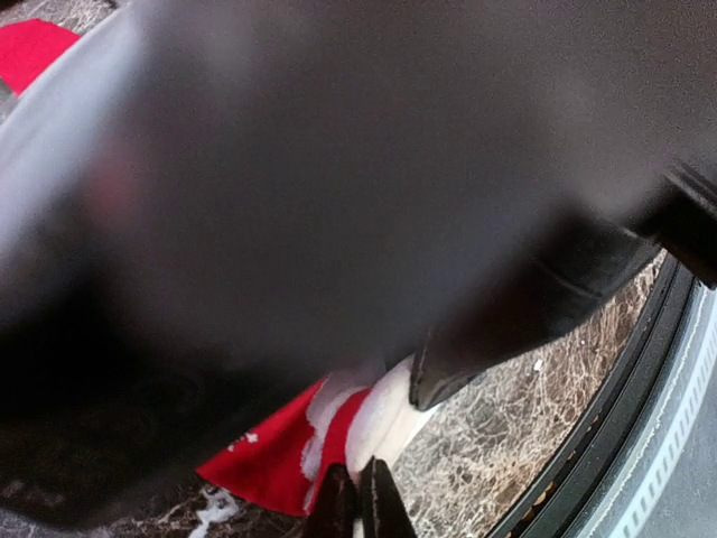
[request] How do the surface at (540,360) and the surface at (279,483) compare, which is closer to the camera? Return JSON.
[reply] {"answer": "surface at (279,483)"}
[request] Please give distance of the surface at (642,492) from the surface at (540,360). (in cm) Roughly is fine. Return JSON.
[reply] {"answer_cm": 14}
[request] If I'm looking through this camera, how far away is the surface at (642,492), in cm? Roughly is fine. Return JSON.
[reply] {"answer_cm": 16}
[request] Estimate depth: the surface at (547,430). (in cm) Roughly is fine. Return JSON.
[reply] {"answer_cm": 14}
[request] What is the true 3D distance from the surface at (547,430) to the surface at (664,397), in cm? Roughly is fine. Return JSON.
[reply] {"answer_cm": 12}
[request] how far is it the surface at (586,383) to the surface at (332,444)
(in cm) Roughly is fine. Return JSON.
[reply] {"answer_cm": 13}
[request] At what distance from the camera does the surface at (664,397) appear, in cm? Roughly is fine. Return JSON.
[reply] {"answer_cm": 18}
